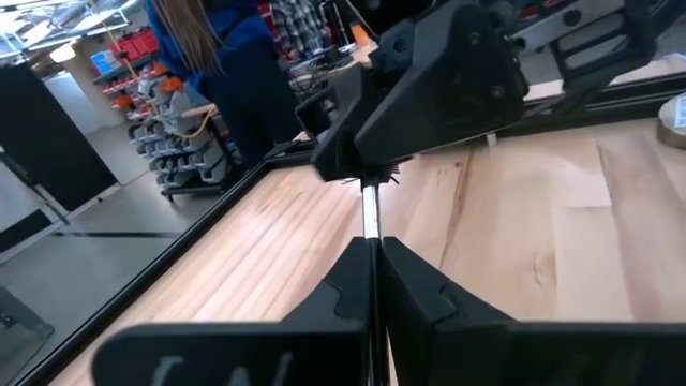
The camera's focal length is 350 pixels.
(1) Depth comparison between the thin makeup brush at column 369, row 219 and point column 277, row 216: which is farther? Reply in plain English.
Solution: When the thin makeup brush at column 369, row 219 and point column 277, row 216 are compared by camera distance, the farther is point column 277, row 216.
(2) Depth comparison between point column 134, row 47 and point column 656, row 174: which is farther? Reply in plain English.
Solution: When point column 134, row 47 and point column 656, row 174 are compared by camera distance, the farther is point column 134, row 47.
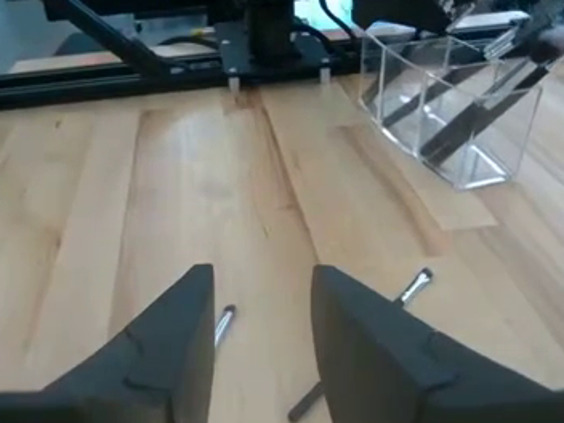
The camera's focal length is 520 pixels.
(3) Depth comparison between point column 263, row 74 and point column 401, row 170: which is farther? Reply in plain English.
Solution: When point column 263, row 74 and point column 401, row 170 are compared by camera distance, the farther is point column 263, row 74.
(4) Depth comparison between point column 18, row 367 and point column 146, row 79: which is farther? Reply in plain English.
Solution: When point column 18, row 367 and point column 146, row 79 are compared by camera distance, the farther is point column 146, row 79.
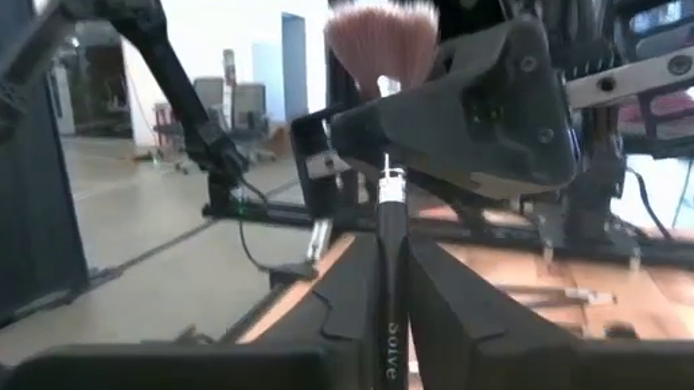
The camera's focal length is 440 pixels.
(5) Depth comparison between point column 89, row 102 and the silver ferrule at column 389, row 187: which is farther? Reply in plain English.
Solution: When point column 89, row 102 and the silver ferrule at column 389, row 187 are compared by camera distance, the farther is point column 89, row 102.
(6) Depth comparison between point column 42, row 156 and point column 172, row 281: which is farther? Reply in plain English.
Solution: When point column 42, row 156 and point column 172, row 281 are compared by camera distance, the farther is point column 172, row 281.
